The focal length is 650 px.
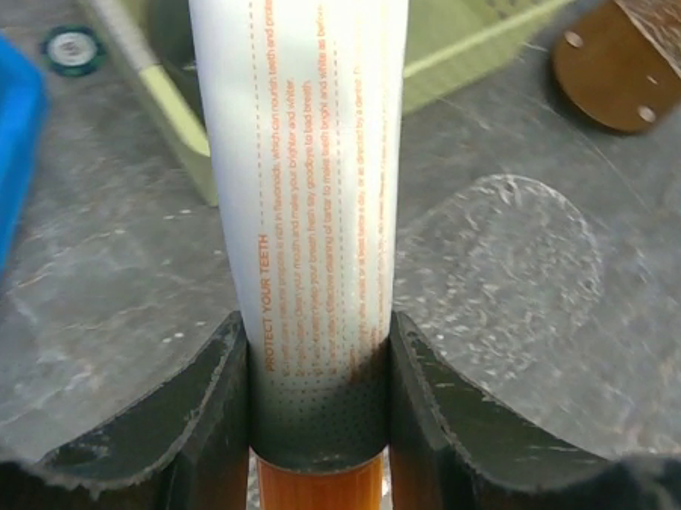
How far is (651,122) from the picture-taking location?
48.2cm

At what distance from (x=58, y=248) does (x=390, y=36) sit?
0.313 meters

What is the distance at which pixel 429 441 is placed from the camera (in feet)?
0.257

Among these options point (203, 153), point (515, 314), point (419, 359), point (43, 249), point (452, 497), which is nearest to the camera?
point (452, 497)

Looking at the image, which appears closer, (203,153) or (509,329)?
(203,153)

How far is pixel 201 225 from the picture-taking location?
15.64 inches

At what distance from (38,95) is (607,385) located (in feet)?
1.259

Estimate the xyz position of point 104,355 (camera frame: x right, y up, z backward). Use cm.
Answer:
(-12.9, -5.5, -35.6)

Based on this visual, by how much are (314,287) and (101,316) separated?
0.277 m

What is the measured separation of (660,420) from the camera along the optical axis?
0.423m

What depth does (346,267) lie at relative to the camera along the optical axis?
119 mm

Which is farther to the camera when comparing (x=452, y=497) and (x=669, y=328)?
(x=669, y=328)

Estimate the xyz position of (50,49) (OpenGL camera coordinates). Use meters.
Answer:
(-0.187, 0.133, -0.413)

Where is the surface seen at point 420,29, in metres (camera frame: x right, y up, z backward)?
(0.061, 0.172, -0.494)

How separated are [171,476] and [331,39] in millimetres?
73

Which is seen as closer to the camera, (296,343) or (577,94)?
(296,343)

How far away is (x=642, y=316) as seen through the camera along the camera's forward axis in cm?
44.9

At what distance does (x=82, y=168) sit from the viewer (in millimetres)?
392

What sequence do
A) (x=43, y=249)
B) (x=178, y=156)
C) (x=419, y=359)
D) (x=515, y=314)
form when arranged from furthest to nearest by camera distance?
(x=515, y=314) → (x=178, y=156) → (x=43, y=249) → (x=419, y=359)

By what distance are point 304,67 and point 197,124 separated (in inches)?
9.19

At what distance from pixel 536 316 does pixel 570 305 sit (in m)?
0.027

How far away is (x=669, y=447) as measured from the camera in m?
0.418

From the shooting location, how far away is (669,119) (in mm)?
527
